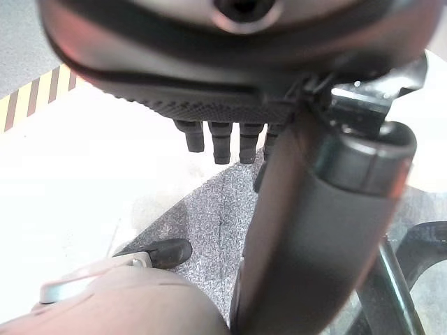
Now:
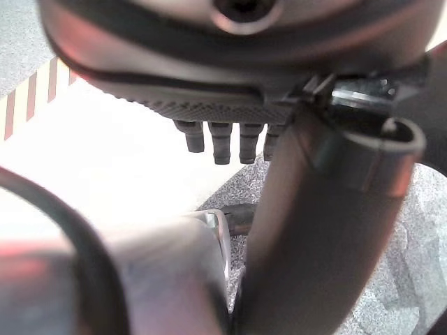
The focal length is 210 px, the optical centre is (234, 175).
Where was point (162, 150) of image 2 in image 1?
[95, 191]
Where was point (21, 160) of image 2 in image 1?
out of view
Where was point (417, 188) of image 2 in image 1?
hidden
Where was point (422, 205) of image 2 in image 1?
hidden
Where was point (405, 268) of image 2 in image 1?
hidden
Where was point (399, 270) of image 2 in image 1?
hidden
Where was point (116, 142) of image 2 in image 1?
[47, 185]
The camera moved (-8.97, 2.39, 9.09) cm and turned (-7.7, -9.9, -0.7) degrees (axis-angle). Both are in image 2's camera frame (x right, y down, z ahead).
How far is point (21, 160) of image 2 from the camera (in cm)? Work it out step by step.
In image 1: out of view, so can't triangulate
Estimated depth ~ 52.5 cm
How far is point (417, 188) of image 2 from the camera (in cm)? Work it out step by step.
In image 1: hidden, so can't triangulate
Estimated depth ~ 56.0 cm
